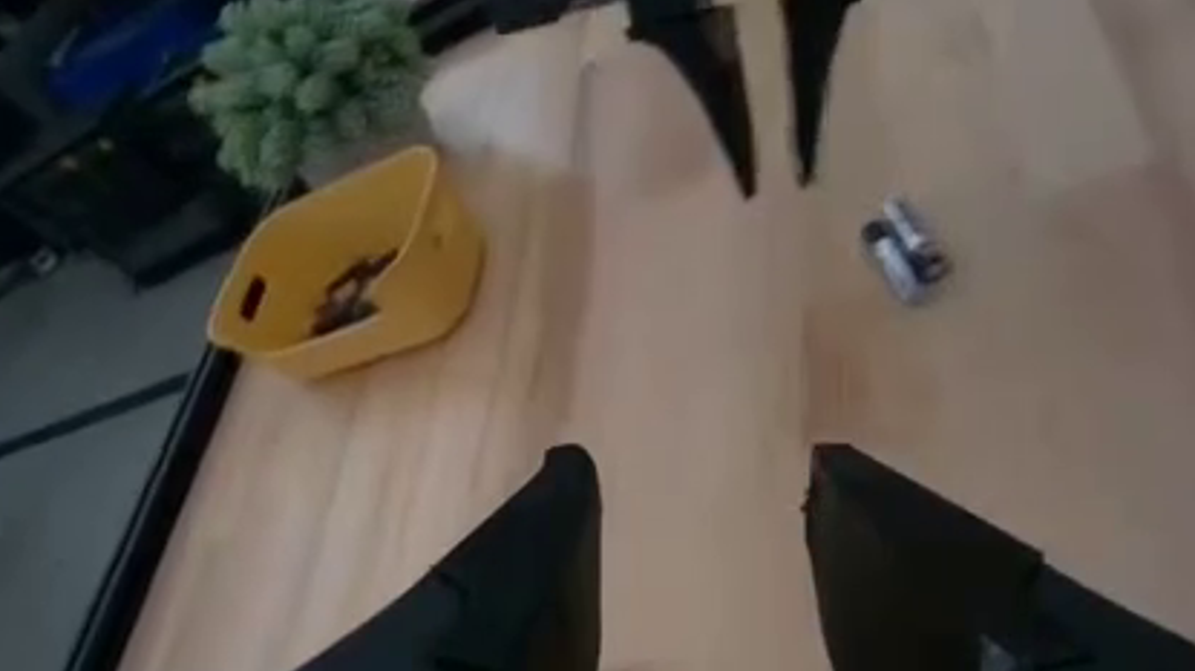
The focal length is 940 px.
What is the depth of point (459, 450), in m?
0.44
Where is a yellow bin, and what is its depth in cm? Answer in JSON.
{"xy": [387, 208], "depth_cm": 54.7}
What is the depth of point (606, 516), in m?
0.37
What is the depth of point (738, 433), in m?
0.36
